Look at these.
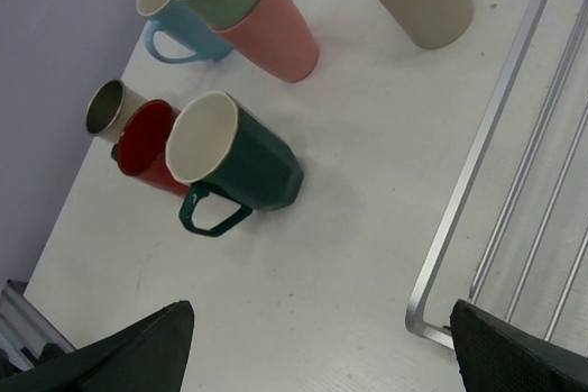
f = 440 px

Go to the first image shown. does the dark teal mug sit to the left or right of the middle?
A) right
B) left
B

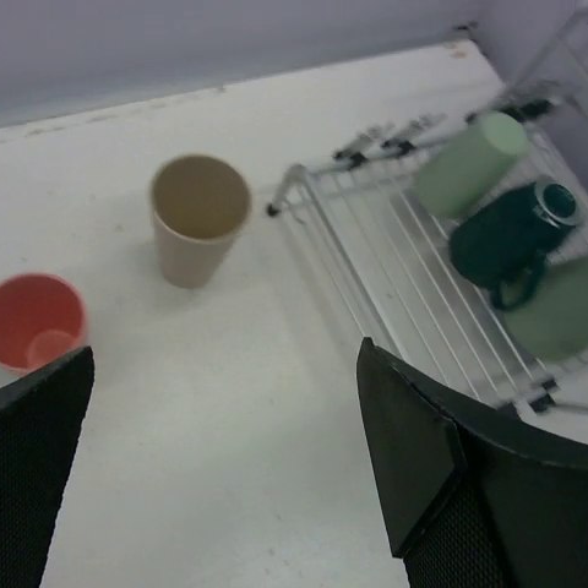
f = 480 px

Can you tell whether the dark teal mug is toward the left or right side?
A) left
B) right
B

